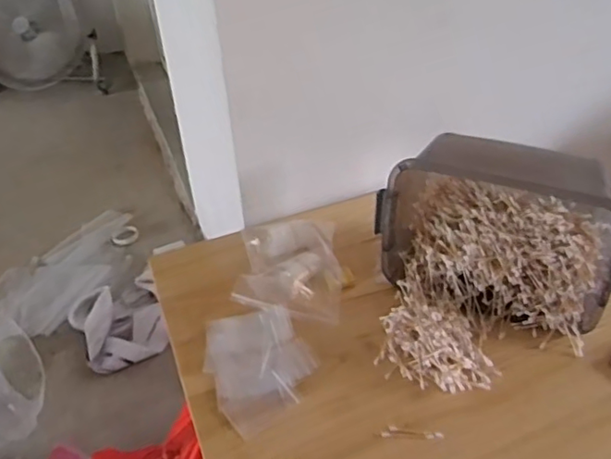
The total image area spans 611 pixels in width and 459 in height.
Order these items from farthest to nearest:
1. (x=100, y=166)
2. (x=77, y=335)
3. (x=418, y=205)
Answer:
(x=100, y=166) > (x=77, y=335) > (x=418, y=205)

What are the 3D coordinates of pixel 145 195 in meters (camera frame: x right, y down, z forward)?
(-0.640, -0.137, 2.406)

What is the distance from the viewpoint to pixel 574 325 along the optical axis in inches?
36.31

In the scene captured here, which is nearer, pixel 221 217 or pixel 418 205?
pixel 418 205

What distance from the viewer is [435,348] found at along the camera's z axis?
89.5 cm

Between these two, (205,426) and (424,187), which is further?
(424,187)

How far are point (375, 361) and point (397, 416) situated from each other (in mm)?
97

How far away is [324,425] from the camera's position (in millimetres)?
857

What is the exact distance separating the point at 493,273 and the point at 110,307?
1207mm

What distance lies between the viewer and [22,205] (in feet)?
8.081

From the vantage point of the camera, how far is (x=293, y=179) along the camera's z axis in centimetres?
119.9

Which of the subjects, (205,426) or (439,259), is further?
(439,259)

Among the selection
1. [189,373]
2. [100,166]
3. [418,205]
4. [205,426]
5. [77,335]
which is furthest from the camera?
[100,166]

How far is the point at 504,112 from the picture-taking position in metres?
2.092

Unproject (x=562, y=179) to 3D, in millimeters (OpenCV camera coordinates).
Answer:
(399, -78, 875)

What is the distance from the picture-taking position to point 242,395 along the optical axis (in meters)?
0.885

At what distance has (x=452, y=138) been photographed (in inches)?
40.82

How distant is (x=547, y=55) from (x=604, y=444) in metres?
1.524

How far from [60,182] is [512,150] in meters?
2.089

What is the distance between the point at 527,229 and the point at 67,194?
2064mm

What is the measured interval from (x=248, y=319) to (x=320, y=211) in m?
0.356

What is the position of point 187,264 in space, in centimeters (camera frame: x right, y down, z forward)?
(-22.2, 6.5, 112.4)

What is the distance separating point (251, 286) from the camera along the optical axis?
1037mm
